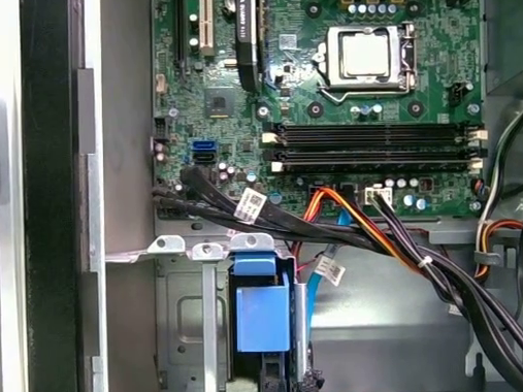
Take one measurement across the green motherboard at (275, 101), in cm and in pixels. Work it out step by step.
Physical span ≈ 24.6 cm
Edge pixels: (154, 101), (482, 101)
Span in pixels = 482 - 154 = 328 px
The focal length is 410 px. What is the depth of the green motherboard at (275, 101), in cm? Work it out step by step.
Depth = focal length · physical span / span in pixels = 410 · 24.6 / 328 = 30.8 cm
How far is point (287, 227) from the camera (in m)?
0.240
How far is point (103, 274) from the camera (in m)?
0.156
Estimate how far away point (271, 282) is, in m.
0.170
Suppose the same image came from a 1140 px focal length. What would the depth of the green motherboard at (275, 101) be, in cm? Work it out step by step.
Depth = focal length · physical span / span in pixels = 1140 · 24.6 / 328 = 85.5 cm
